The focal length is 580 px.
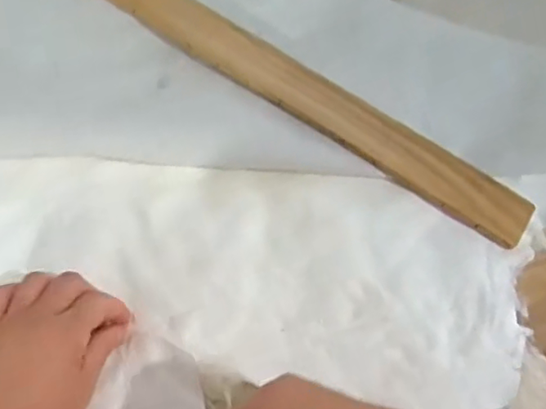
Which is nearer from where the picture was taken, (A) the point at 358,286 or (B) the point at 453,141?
(A) the point at 358,286

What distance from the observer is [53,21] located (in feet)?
1.738

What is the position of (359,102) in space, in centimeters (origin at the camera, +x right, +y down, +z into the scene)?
(7.5, -9.0, 51.5)

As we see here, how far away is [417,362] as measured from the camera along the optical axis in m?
0.436

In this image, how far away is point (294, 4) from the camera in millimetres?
578

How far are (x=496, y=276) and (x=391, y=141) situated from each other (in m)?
0.139

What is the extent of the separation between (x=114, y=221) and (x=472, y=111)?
335mm

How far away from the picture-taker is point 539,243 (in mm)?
505

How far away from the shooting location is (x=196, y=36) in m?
0.528

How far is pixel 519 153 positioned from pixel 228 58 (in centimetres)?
27.4

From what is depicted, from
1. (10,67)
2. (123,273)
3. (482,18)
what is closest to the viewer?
(123,273)

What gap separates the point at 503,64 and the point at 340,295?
280 mm

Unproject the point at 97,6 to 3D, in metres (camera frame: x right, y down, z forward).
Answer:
(-0.164, -0.185, 0.538)

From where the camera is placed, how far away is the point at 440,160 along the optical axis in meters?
0.497

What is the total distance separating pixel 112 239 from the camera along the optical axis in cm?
46.3

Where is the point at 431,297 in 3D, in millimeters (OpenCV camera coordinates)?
(123, 72, 457)

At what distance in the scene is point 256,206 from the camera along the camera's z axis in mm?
482

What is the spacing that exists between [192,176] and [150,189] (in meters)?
0.036

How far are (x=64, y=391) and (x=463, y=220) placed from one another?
1.090ft

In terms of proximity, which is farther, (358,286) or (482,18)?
(482,18)

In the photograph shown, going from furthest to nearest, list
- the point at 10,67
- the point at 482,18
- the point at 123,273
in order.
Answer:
the point at 482,18, the point at 10,67, the point at 123,273

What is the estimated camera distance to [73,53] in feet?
1.713

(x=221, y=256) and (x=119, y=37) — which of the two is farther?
(x=119, y=37)
